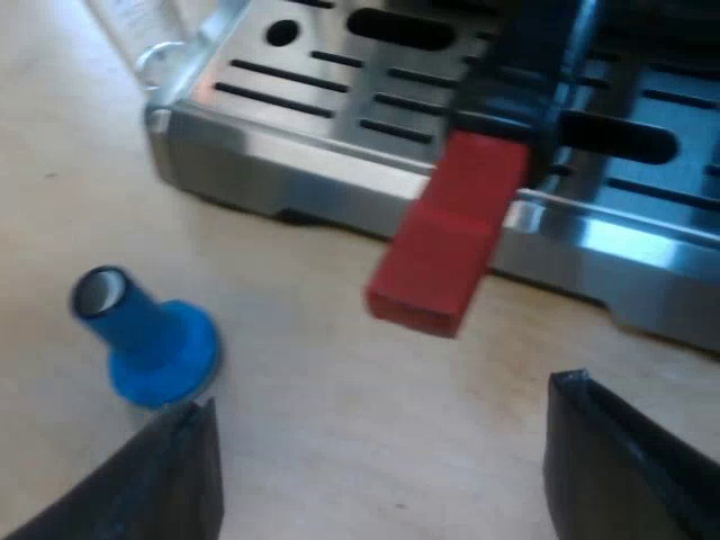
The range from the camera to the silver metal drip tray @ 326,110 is 31.6cm.
